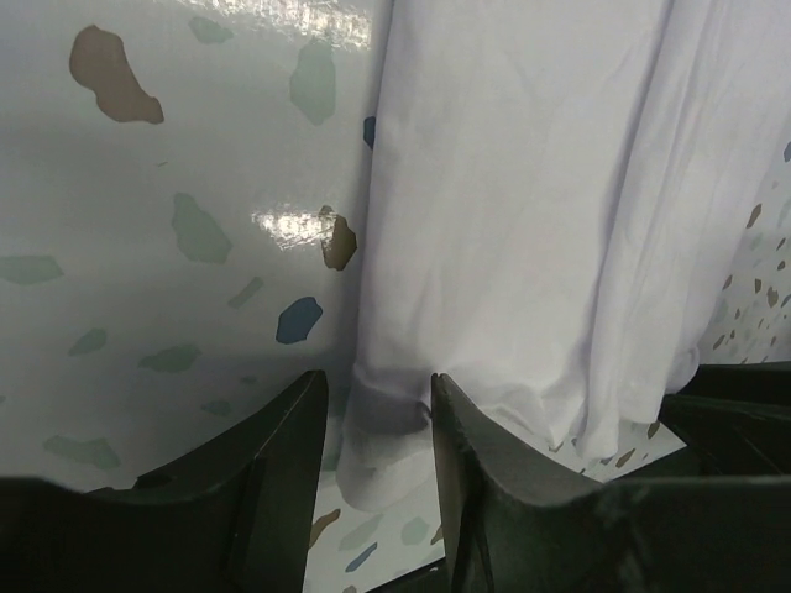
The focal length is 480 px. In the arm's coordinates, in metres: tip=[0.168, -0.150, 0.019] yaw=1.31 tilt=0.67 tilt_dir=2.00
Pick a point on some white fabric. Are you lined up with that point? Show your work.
White fabric: pixel (514, 108)
Spot straight below the gripper: (374, 377)
Error right in the picture ≈ 0.053 m
Error up in the picture ≈ 0.076 m
Picture right, in the arm's axes = (cos(yaw), sin(yaw)) = (cos(1.31), sin(1.31)) = (0.258, 0.966)
Picture up, in the arm's axes = (-sin(yaw), cos(yaw)) = (-0.966, 0.258)
Move = error right × picture right + error up × picture up = 0.053 × (0.258, 0.966) + 0.076 × (-0.966, 0.258) = (-0.060, 0.071) m
Target = tip + move = (0.168, -0.150) + (-0.060, 0.071) = (0.108, -0.079) m
Distance to move = √((-0.060)² + 0.071²) = 0.093 m
Lined up (within 0.02 m)? 0.093 ≥ 0.02, so no
